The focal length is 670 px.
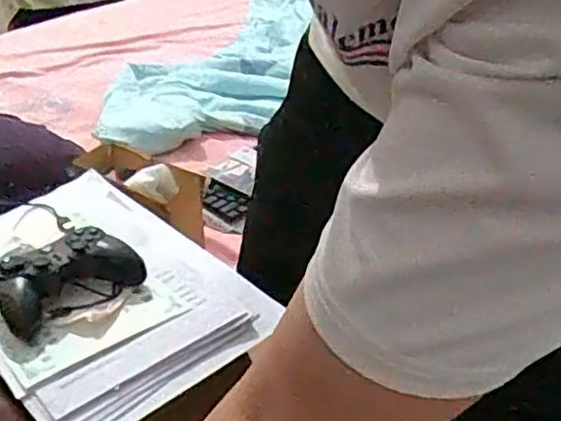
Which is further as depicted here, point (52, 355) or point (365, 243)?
point (52, 355)

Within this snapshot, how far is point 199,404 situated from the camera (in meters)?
0.70

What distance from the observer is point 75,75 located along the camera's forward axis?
1834 millimetres

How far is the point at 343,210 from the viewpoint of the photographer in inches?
10.37

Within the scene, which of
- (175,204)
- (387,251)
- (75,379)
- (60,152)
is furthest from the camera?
(60,152)

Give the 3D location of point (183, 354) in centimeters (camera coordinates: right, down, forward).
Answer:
(-9.2, 13.6, 63.2)

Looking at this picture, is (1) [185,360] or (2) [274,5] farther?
(2) [274,5]

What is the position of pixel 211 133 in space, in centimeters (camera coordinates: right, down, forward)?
(-14.7, -16.4, 142.6)

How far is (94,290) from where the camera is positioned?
68.1 cm

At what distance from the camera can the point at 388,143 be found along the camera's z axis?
255mm

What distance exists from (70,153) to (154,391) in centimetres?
71.7

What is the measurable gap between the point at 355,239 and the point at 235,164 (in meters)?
1.03

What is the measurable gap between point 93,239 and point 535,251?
0.56 metres

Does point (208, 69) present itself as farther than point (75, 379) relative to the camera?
Yes

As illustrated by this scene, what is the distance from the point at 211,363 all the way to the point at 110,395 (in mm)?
99

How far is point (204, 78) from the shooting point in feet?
5.35

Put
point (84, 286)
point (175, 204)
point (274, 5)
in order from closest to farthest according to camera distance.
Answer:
point (84, 286)
point (175, 204)
point (274, 5)

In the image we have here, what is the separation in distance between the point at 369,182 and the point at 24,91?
1.64m

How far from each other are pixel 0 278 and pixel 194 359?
211 millimetres

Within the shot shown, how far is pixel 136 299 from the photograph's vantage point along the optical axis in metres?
0.68

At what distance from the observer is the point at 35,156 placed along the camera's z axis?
46.10 inches

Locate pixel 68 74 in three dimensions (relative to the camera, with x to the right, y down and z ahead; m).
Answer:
(-0.591, -0.381, 1.846)

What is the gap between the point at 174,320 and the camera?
0.66 metres
